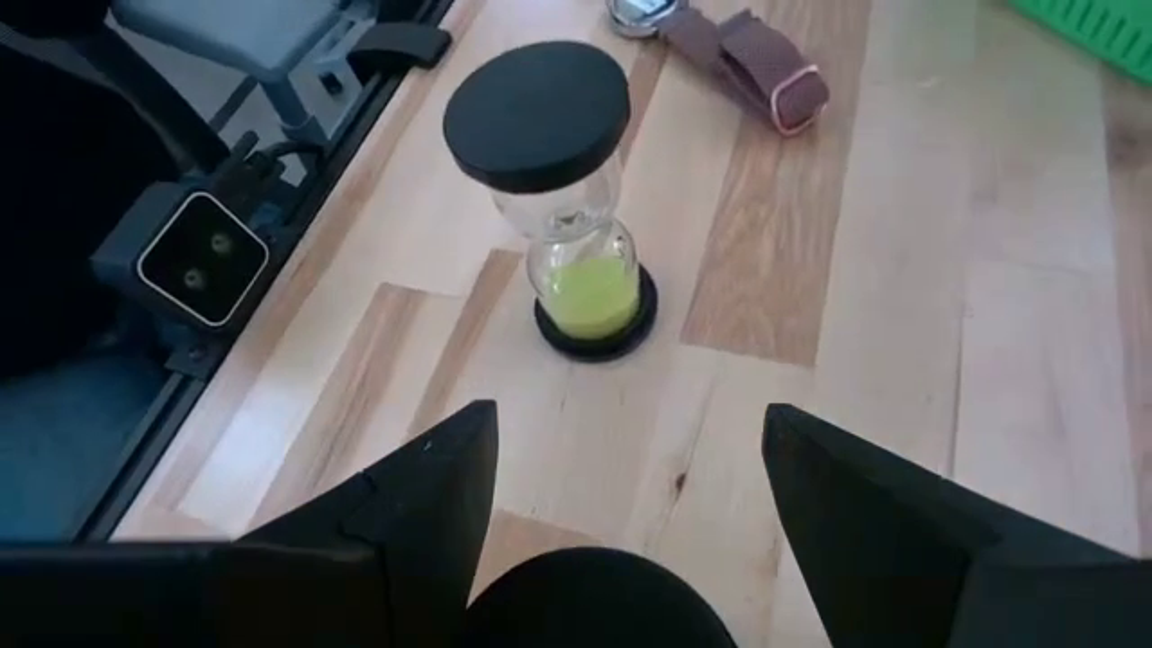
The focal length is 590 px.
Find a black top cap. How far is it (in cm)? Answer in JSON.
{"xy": [537, 114], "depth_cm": 13.9}
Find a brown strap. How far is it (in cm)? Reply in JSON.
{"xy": [738, 47], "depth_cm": 24.5}
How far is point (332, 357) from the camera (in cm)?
24.0
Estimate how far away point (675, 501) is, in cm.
18.6
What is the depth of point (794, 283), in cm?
21.5
